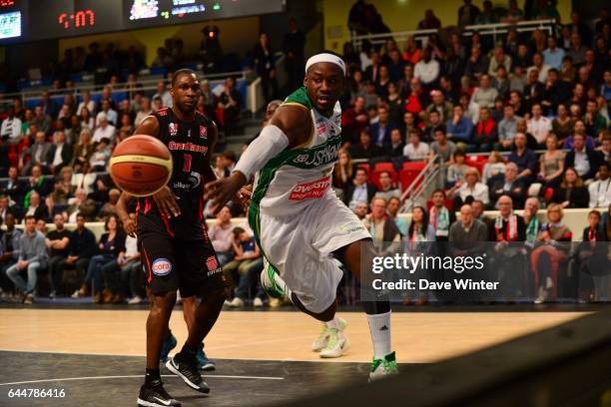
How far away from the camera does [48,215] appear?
16812 millimetres

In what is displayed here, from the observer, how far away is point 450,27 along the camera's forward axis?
1803 cm

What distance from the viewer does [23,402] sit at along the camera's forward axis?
486cm

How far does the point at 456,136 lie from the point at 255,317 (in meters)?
5.65

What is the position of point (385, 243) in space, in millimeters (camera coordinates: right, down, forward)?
(1038, 522, 11883)

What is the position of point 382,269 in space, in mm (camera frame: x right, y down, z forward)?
(959, 822, 11398)

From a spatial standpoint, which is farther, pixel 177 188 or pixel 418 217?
pixel 418 217

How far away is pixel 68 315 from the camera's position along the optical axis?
11977 mm

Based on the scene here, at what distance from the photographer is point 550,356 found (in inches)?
47.1

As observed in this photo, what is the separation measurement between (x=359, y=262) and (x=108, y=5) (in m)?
11.5

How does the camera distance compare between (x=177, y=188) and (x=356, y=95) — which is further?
(x=356, y=95)

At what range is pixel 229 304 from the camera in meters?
12.9

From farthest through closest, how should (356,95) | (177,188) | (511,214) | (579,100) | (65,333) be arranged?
(356,95)
(579,100)
(511,214)
(65,333)
(177,188)

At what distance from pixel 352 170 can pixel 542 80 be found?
3.82 m

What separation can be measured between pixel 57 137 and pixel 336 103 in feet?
49.2

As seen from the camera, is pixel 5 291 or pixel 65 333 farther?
pixel 5 291

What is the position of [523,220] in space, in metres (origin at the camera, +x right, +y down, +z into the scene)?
(2.80, 0.22, 11.79)

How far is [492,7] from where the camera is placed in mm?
18422

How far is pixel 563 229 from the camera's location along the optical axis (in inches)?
458

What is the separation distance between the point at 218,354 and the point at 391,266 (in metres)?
5.09

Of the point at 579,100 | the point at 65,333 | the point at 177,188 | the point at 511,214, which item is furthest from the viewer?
the point at 579,100

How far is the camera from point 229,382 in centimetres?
553

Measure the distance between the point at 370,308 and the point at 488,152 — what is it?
9596mm
